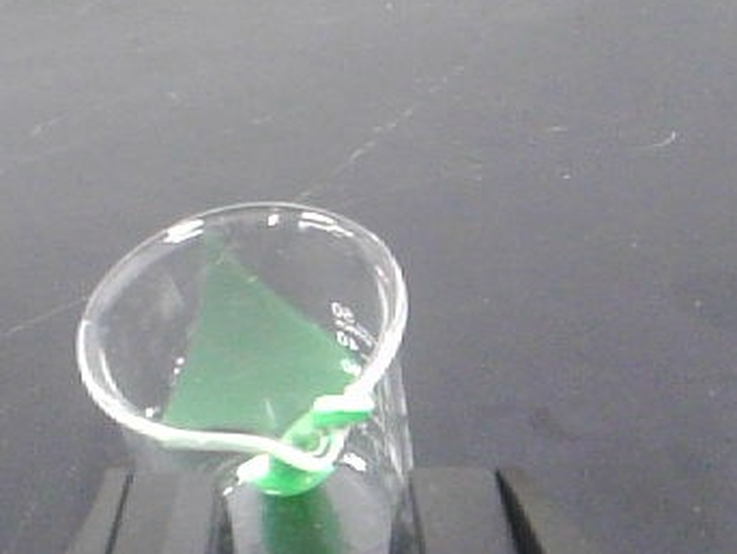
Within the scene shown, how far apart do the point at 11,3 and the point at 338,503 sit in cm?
25.2

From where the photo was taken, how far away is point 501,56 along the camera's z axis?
0.310 meters

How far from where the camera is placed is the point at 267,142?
0.293m

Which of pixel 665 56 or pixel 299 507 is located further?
pixel 665 56

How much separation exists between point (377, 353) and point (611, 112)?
0.406 feet

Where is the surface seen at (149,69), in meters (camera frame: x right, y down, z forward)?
(-0.068, -0.064, 0.329)

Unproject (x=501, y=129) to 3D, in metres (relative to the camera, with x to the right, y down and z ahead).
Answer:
(0.035, -0.039, 0.284)

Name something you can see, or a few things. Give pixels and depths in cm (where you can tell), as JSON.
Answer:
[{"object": "green spoon", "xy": [308, 436], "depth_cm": 18.7}, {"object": "black counter", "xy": [699, 104], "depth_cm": 28.3}, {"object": "clear beaker", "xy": [243, 321]}]

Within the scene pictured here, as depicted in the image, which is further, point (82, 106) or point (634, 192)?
point (82, 106)

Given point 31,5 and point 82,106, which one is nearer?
point 82,106

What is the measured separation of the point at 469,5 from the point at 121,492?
258mm

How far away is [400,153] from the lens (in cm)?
28.2

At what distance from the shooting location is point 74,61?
0.337 metres

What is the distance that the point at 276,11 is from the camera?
34.4 centimetres

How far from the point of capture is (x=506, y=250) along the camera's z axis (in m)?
0.251

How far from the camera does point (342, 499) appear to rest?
0.196 metres

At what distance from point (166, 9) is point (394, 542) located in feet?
0.918

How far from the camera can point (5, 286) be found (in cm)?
26.2
